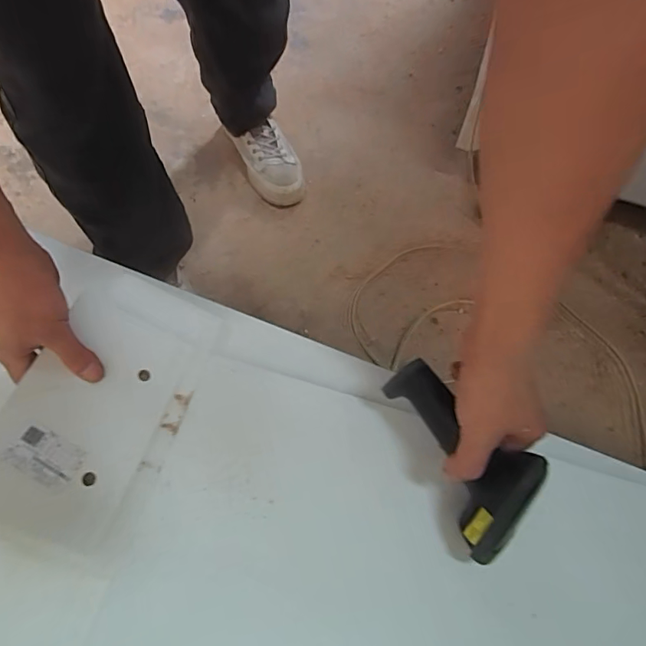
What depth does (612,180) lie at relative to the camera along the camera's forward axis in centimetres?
28.7

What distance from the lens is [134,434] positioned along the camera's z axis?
42.0 cm

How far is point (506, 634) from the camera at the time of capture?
1.707ft

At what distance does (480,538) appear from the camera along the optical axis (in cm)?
39.9

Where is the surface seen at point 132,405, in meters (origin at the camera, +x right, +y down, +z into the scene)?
(-0.179, 0.077, 0.428)

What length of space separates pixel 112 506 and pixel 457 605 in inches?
15.24

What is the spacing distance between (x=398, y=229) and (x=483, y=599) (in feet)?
2.023

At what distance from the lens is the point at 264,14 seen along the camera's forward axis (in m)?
0.609

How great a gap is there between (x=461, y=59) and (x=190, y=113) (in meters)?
0.714

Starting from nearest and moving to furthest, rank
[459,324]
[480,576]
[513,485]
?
[513,485]
[480,576]
[459,324]

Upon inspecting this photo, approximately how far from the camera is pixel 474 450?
39.1 cm

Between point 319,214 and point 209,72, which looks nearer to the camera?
point 209,72

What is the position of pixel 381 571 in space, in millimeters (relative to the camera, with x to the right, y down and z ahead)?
(64, 292, 582)

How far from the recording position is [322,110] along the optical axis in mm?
1106

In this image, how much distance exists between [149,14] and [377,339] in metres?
1.037

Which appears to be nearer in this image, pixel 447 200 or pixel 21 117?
pixel 21 117

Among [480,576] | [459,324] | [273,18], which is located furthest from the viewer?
[459,324]

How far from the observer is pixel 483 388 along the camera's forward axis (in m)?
0.369

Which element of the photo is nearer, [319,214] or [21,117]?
[21,117]

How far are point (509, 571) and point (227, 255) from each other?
1.943 ft

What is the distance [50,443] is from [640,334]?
2.895 ft

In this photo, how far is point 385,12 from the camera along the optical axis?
1388 millimetres

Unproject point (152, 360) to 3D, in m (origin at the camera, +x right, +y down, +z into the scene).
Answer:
(-0.169, 0.037, 0.452)
